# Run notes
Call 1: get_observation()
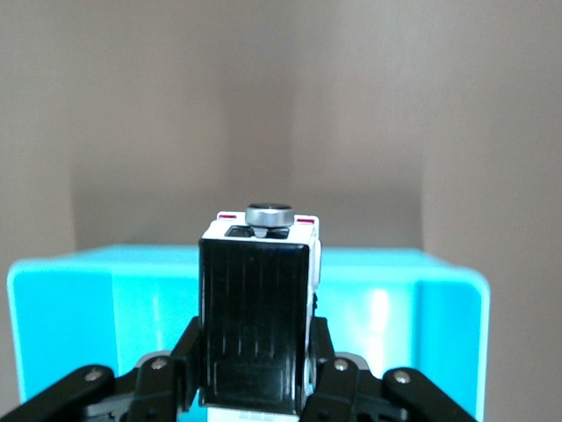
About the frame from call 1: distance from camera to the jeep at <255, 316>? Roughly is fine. 13 cm
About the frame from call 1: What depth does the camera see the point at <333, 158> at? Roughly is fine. 30 cm
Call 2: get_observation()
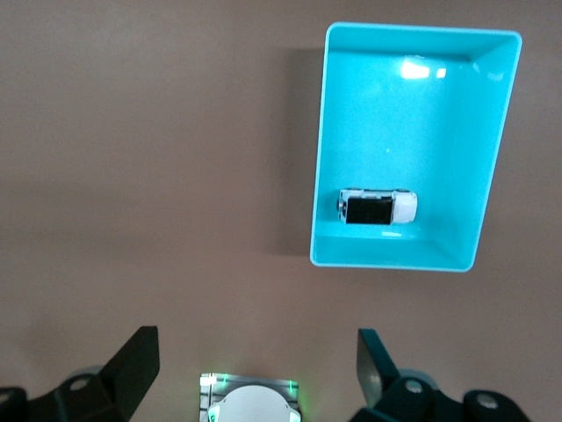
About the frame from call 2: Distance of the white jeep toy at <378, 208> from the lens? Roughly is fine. 52 cm
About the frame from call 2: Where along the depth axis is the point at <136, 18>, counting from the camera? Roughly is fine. 50 cm
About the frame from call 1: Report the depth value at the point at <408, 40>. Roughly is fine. 28 cm
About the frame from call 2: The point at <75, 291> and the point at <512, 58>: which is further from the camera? the point at <75, 291>
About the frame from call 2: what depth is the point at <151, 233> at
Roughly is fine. 59 cm
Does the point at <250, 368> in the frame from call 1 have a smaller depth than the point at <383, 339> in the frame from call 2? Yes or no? yes
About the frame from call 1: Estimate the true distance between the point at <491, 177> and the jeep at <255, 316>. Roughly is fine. 25 cm
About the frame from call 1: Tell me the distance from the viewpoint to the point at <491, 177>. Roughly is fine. 28 cm
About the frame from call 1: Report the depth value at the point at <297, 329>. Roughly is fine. 13 cm
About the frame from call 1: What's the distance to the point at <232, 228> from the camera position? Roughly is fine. 14 cm
